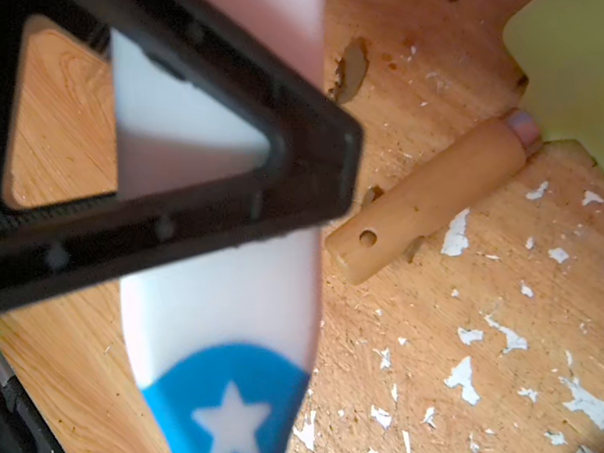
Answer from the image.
<question>I'm trying to tell which is farther from the camera, the surface at x=155, y=97 or the surface at x=477, y=337.</question>
<answer>surface at x=477, y=337</answer>
<question>I'm trying to tell which is farther from the camera, the surface at x=331, y=379 or the surface at x=135, y=426.</question>
<answer>surface at x=135, y=426</answer>
<question>Tell me how far into the scene the surface at x=596, y=119 sits, measured from the camera. [centimeters] Round it. Digits only.</question>
<answer>21</answer>
<question>If I drew a straight line from the surface at x=522, y=243 to the surface at x=596, y=119, how long would it be (centimeters)? Round it. Digits only.</question>
<answer>5</answer>
<question>What's the as-the-crow-flies distance from the surface at x=331, y=379 to the surface at x=485, y=358 (centimeters)? Round it. Digits only.</question>
<answer>7</answer>
